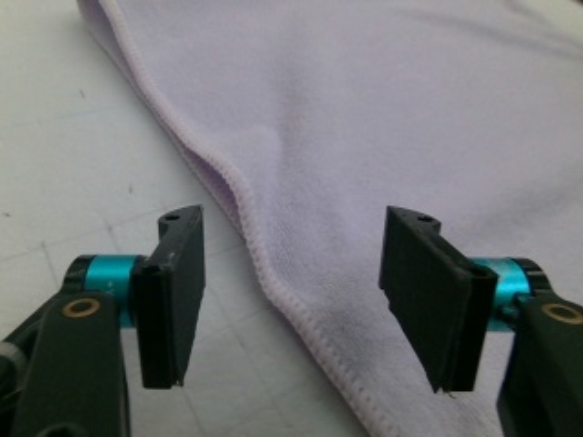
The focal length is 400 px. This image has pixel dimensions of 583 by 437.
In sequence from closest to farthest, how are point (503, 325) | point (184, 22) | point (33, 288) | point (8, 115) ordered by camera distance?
point (503, 325)
point (33, 288)
point (8, 115)
point (184, 22)

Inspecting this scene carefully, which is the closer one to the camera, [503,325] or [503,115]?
[503,325]

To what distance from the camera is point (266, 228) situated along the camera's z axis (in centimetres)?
13.6

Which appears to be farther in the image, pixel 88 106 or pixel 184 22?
pixel 184 22

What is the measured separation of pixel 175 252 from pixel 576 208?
7.97 inches

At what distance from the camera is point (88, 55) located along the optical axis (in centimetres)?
17.4

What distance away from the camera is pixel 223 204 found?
14.0 centimetres

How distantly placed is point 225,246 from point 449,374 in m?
0.079

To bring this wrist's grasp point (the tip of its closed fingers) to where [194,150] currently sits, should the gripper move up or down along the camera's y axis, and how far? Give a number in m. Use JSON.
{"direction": "up", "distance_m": 0.033}

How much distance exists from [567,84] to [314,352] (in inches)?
11.37

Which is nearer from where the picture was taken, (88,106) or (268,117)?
(88,106)

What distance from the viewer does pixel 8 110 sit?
14.1 cm

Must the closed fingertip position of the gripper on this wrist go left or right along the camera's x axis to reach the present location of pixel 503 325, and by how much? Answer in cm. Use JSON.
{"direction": "right", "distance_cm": 4.1}

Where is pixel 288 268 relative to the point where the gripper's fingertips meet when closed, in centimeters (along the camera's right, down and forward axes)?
(0.0, 0.9, 1.7)

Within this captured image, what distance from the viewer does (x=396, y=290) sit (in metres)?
0.094

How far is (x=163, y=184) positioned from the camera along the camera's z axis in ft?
0.460

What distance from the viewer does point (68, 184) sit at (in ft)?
0.422

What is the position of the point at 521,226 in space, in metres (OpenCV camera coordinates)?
(0.099, 0.004, 0.180)

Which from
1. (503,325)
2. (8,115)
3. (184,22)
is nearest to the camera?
(503,325)

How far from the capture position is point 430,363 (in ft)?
0.256

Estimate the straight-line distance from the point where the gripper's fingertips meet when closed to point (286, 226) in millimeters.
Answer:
28

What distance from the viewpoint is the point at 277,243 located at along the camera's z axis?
136 mm

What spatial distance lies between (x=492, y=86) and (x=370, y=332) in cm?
21.1

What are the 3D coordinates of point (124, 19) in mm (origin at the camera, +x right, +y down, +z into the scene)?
(-80, -96, 182)

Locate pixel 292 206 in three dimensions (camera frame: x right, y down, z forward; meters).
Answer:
(0.000, -0.004, 0.147)

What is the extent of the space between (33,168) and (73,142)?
0.058ft

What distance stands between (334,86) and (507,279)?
15.0 cm
